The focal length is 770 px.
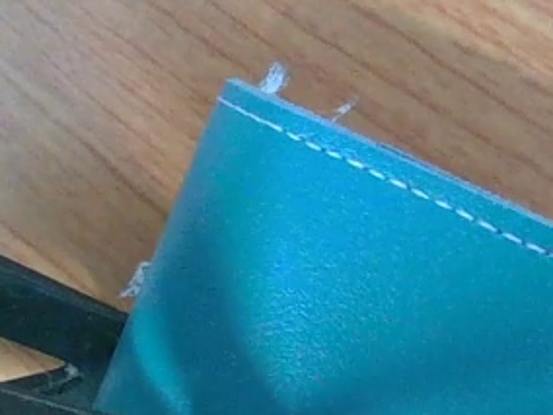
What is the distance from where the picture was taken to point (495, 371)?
0.305 ft

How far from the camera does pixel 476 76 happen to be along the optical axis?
114 mm

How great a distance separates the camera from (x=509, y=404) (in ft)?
0.304

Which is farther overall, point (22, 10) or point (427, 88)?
point (22, 10)

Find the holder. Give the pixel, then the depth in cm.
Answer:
(431, 320), 9.5 cm

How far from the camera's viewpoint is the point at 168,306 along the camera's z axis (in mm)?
109

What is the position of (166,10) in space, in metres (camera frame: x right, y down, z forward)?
(-0.019, -0.033, 0.134)

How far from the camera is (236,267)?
4.09 inches

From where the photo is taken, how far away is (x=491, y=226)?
0.309 ft

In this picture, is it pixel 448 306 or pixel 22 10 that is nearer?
pixel 448 306

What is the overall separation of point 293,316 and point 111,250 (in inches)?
1.93

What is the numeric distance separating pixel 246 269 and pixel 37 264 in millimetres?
58

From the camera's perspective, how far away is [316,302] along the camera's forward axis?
10.0 centimetres

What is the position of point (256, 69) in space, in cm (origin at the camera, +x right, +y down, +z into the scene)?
(-0.3, -2.2, 12.7)

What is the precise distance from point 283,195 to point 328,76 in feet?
0.094

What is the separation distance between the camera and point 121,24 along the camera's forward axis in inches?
5.39

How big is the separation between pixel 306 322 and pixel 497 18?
5.2cm
